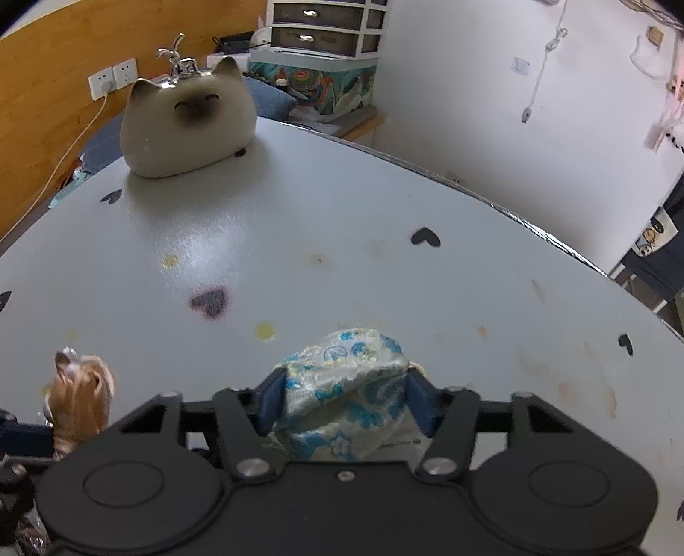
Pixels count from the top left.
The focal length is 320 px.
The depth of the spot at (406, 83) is 93.2 centimeters.
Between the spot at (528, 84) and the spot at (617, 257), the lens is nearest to the spot at (528, 84).
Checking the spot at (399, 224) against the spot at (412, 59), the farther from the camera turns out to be the spot at (412, 59).
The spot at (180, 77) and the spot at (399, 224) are 29.7 centimeters apart.
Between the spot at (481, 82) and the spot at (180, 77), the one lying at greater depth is the spot at (481, 82).
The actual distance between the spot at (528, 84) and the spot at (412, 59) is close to 40.2 centimeters.
